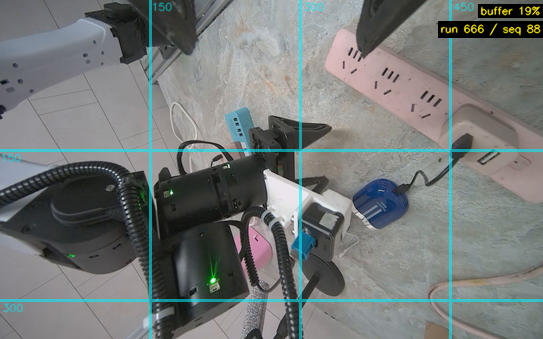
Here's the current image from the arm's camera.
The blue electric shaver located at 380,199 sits two hundred sixty-one millimetres from the camera.
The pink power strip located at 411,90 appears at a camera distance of one hundred ninety-two millimetres.
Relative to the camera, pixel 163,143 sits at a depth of seven hundred eighty-eight millimetres.
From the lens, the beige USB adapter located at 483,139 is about one hundred fifty-three millimetres away.
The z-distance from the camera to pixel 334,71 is two hundred thirty-seven millimetres.
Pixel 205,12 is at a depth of three hundred sixty-five millimetres.
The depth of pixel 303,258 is one hundred seventy millimetres.
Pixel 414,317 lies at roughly three hundred forty-five millimetres from the camera.
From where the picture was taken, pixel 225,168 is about two hundred seventeen millimetres away.
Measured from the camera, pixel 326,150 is three hundred eighteen millimetres away.
